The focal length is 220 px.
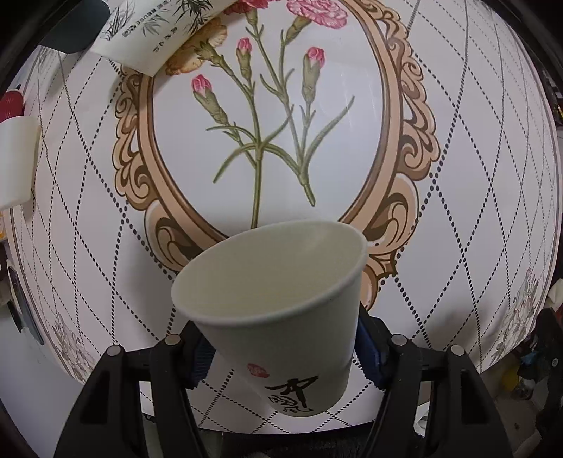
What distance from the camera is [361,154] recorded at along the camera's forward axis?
0.429 feet

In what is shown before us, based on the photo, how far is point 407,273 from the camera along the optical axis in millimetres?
146

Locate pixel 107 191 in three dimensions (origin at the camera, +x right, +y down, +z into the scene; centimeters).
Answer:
(-15.4, -4.1, 14.0)

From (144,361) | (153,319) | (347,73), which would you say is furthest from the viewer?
(153,319)

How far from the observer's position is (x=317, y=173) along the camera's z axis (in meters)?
0.135

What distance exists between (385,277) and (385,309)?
0.029 metres

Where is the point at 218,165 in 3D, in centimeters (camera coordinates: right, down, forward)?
(-4.3, -4.9, 13.5)

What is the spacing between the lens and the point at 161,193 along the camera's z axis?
0.459ft

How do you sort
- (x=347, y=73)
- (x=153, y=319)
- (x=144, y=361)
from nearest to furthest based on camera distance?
(x=144, y=361)
(x=347, y=73)
(x=153, y=319)

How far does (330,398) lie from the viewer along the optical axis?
0.089 m

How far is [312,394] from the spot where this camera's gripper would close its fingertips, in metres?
0.065

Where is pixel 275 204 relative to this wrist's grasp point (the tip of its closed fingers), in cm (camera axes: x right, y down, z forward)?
(-0.5, -5.6, 0.9)

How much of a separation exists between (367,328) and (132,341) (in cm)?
23.1

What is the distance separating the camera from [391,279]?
148 mm

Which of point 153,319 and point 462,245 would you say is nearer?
point 462,245

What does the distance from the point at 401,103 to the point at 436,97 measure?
42 millimetres

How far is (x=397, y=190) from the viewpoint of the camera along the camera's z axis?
134 mm

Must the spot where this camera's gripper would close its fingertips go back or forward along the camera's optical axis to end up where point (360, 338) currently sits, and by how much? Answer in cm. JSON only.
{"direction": "back", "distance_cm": 4.5}

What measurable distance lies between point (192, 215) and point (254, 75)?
111 mm

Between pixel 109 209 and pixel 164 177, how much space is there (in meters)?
0.068

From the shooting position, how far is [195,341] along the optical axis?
7.7 centimetres

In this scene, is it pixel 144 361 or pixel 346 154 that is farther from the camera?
pixel 346 154

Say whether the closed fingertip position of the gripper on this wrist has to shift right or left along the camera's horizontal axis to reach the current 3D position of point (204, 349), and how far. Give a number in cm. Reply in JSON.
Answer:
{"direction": "left", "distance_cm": 3.4}

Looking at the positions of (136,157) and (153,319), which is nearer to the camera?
(136,157)

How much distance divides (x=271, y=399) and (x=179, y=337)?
0.052 metres

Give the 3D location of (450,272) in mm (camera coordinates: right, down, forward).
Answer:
(146, 30, 145)

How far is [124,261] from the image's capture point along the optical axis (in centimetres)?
15.2
